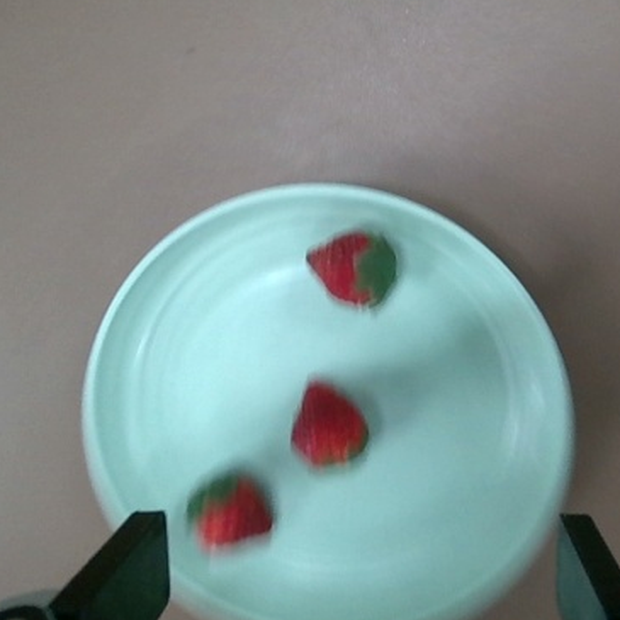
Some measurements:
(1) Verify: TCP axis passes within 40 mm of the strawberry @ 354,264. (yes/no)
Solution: No.
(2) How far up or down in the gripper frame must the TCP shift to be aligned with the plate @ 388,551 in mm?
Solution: 72 mm down.
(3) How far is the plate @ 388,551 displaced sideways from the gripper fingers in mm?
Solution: 2 mm right.
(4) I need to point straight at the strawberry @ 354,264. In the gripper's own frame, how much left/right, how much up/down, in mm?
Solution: 10 mm left / 60 mm up.
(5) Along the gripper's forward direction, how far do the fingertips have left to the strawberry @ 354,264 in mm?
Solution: 95 mm.
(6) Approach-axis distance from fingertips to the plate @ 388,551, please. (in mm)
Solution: 127 mm.
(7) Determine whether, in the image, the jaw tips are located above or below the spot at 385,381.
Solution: Below.
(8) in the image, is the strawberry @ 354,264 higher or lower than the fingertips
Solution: Higher.
